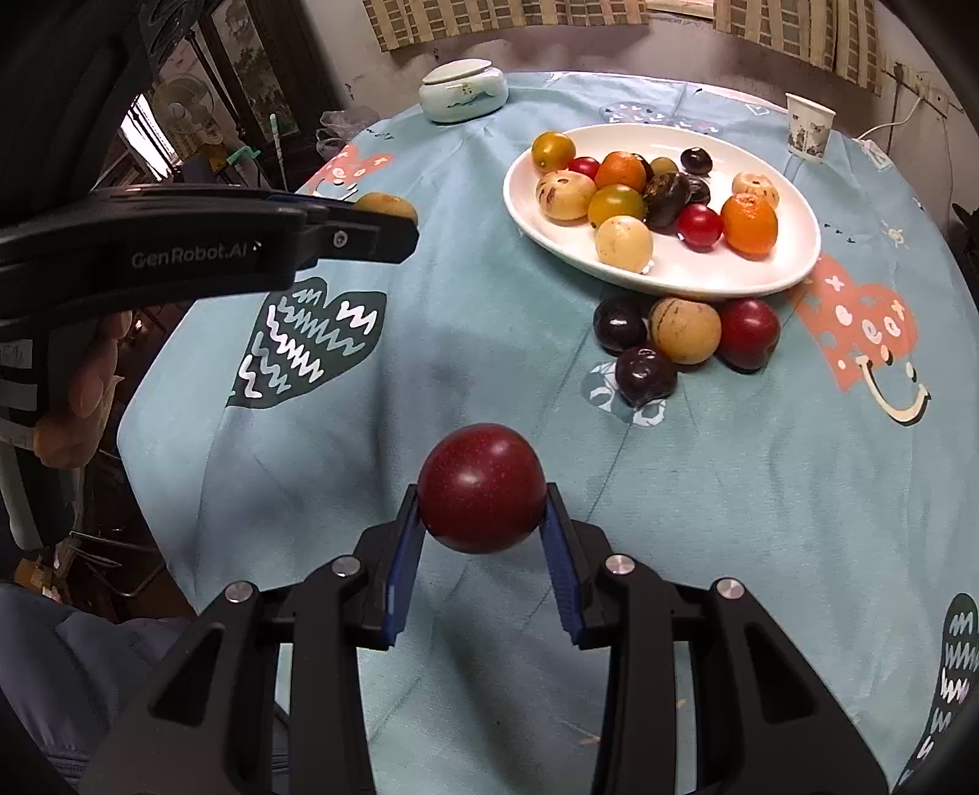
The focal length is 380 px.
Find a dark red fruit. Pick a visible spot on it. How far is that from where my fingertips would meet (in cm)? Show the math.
Where the fingertips would meet: pixel (487, 503), depth ~ 12.9 cm
Dark red fruit: pixel (481, 481), depth ~ 10.1 cm
Forward = object depth - fingertip depth = 10.1 - 12.9 = -2.8 cm
Right of the fingertips ~ -0.2 cm
Down from the fingertips ~ -1.4 cm
Straight-line distance = sqrt(forward**2 + right**2 + down**2) = sqrt((-2.8)**2 + (-0.2)**2 + (-1.4)**2) = 3.1 cm
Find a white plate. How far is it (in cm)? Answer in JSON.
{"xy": [678, 269], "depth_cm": 21.4}
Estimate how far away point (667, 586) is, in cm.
6.8
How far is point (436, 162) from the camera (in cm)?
37.5
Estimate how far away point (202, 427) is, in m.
0.26
